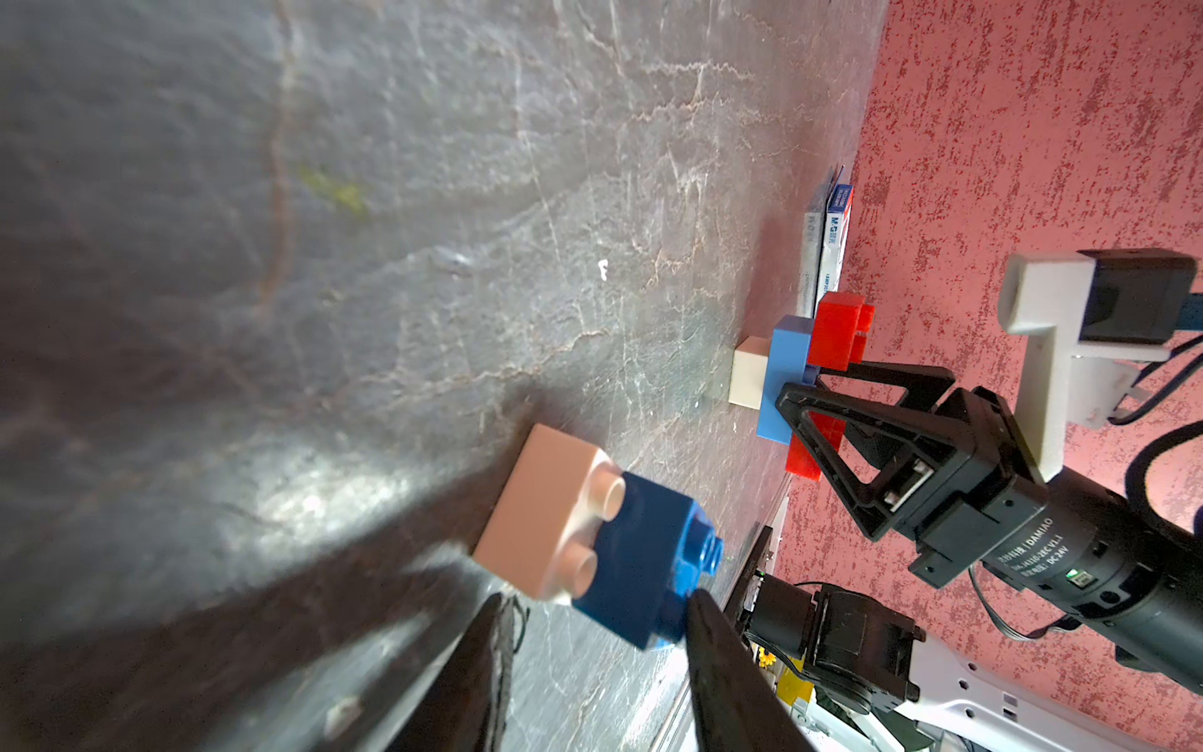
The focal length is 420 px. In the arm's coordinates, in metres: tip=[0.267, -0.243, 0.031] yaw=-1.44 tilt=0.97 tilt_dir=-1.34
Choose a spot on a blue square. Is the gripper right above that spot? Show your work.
Blue square: pixel (641, 559)
Going straight down, the gripper lands at: (597, 613)
Error right in the picture ≈ 0.009 m
Error up in the picture ≈ 0.010 m
Picture right, in the arm's axes = (cos(yaw), sin(yaw)) = (cos(-1.44), sin(-1.44)) = (0.130, -0.991)
Picture up, in the arm's axes = (-sin(yaw), cos(yaw)) = (0.991, 0.130)
Move = error right × picture right + error up × picture up = 0.009 × (0.130, -0.991) + 0.010 × (0.991, 0.130) = (0.011, -0.008) m
Goal = tip + move = (0.267, -0.243) + (0.011, -0.008) = (0.278, -0.251) m
Distance to move = √(0.011² + (-0.008)²) = 0.014 m
Lined up (within 0.02 m)? 0.014 < 0.02, so yes
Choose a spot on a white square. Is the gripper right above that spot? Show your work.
White square: pixel (541, 513)
Going straight down, the gripper lands at: (597, 613)
Error right in the picture ≈ -0.002 m
Error up in the picture ≈ 0.021 m
Picture right, in the arm's axes = (cos(yaw), sin(yaw)) = (cos(-1.44), sin(-1.44)) = (0.130, -0.991)
Picture up, in the arm's axes = (-sin(yaw), cos(yaw)) = (0.991, 0.130)
Move = error right × picture right + error up × picture up = -0.002 × (0.130, -0.991) + 0.021 × (0.991, 0.130) = (0.021, 0.005) m
Goal = tip + move = (0.267, -0.243) + (0.021, 0.005) = (0.288, -0.238) m
Distance to move = √(0.021² + 0.005²) = 0.022 m
Lined up (within 0.02 m)? 0.022 ≥ 0.02, so no
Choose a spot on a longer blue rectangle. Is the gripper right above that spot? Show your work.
Longer blue rectangle: pixel (787, 378)
Going straight down, the gripper lands at: (597, 613)
Error right in the picture ≈ 0.179 m
Error up in the picture ≈ -0.008 m (as if seen from straight overhead; perspective puts the point's pixel above the landing spot)
Picture right, in the arm's axes = (cos(yaw), sin(yaw)) = (cos(-1.44), sin(-1.44)) = (0.130, -0.991)
Picture up, in the arm's axes = (-sin(yaw), cos(yaw)) = (0.991, 0.130)
Move = error right × picture right + error up × picture up = 0.179 × (0.130, -0.991) + (-0.008) × (0.991, 0.130) = (0.015, -0.178) m
Goal = tip + move = (0.267, -0.243) + (0.015, -0.178) = (0.282, -0.421) m
Distance to move = √(0.015² + (-0.178)²) = 0.179 m
Lined up (within 0.02 m)? 0.179 ≥ 0.02, so no
